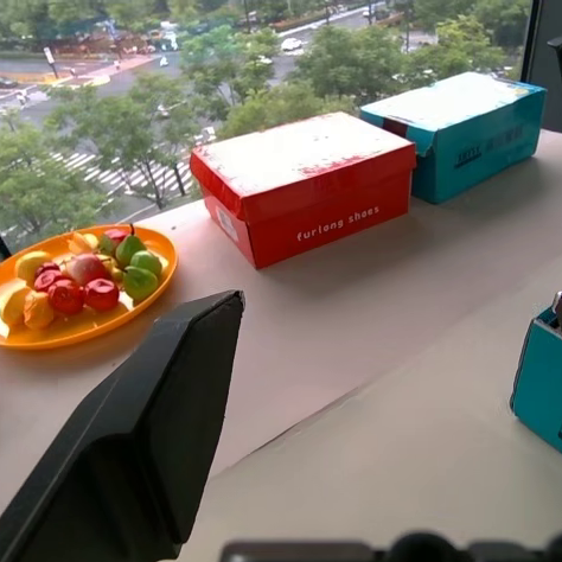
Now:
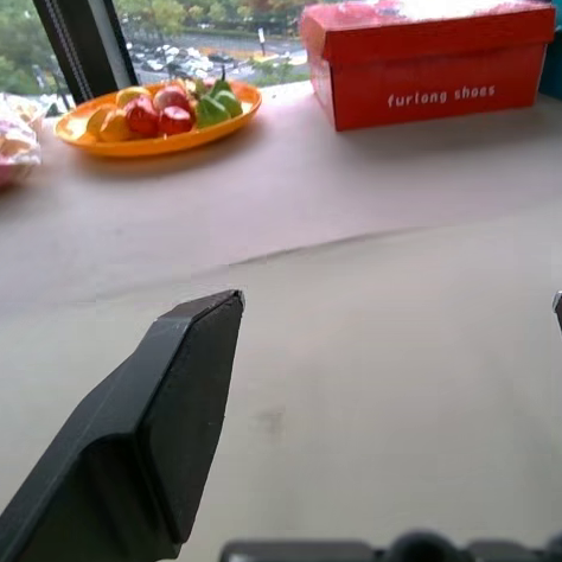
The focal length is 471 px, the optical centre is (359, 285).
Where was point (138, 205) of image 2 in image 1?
hidden
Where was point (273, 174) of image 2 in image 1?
hidden
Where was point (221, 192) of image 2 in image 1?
hidden
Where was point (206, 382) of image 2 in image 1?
on the gripper
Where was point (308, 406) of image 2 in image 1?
out of view
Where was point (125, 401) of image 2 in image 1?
on the gripper
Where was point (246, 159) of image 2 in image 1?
hidden
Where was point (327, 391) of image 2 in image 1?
out of view
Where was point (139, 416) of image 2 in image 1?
on the gripper
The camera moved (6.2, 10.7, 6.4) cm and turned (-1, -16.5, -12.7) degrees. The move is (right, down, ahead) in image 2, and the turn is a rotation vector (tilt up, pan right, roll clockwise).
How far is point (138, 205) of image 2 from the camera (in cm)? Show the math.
In image 1: hidden, so can't triangulate
Estimated depth ≈ 34.6 cm
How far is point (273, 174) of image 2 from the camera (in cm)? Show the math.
In image 1: hidden, so can't triangulate
Estimated depth ≈ 38.1 cm
